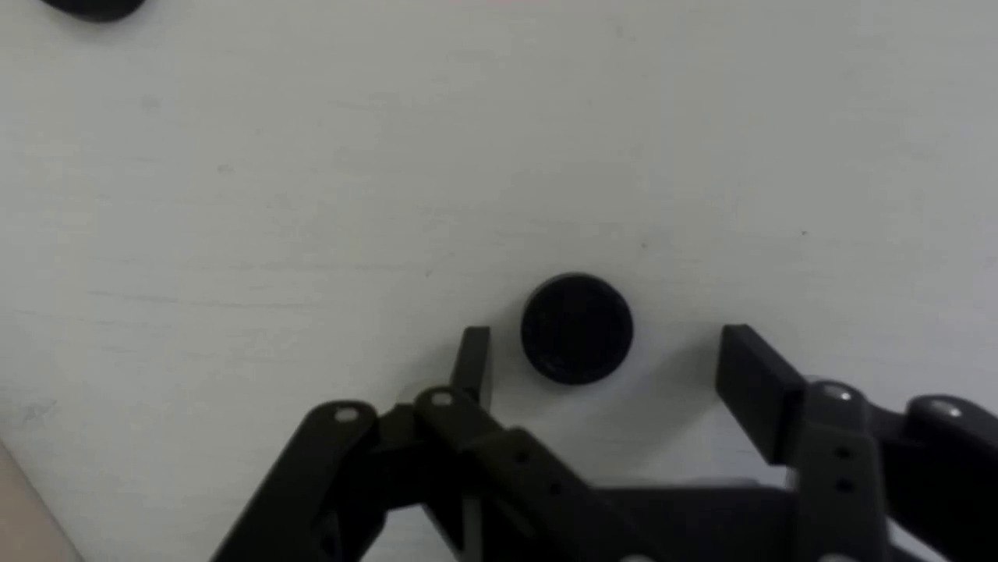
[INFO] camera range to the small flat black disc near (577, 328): 16.2 cm
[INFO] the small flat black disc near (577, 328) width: 3.2 cm
